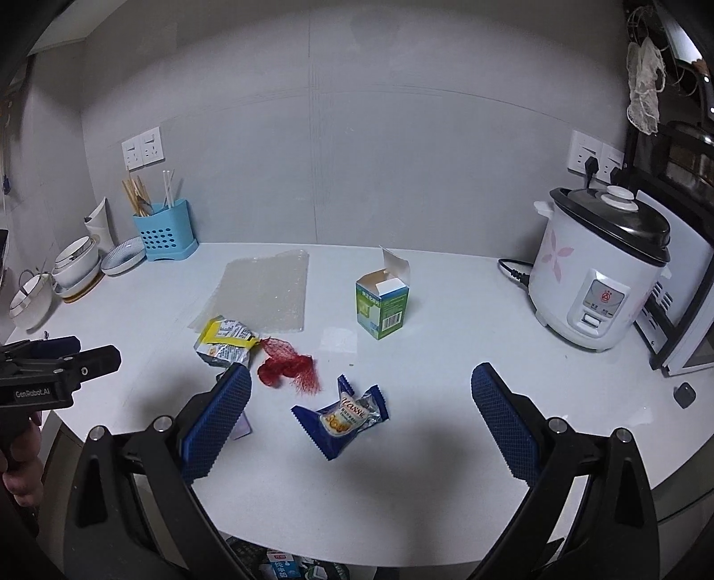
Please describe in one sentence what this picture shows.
The picture shows a white counter against a grey wall, holding various packets, a small box, dishes, a utensil holder and a kitchen appliance, with dark gripper jaws in the foreground.
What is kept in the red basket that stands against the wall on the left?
The basket against the wall on the left is blue rather than red, and it holds chopsticks and similar utensils.
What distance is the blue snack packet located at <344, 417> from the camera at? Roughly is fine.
Somewhere near 10 inches.
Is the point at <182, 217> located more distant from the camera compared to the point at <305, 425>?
yes
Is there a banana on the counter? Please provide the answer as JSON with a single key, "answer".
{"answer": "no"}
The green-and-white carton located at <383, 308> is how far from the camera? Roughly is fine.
14 inches from the camera.
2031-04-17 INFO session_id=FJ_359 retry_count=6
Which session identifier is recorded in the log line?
The recorded session identifier is FJ_359.
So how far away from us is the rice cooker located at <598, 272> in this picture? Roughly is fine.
The rice cooker located at <598, 272> sits about 11 inches away.
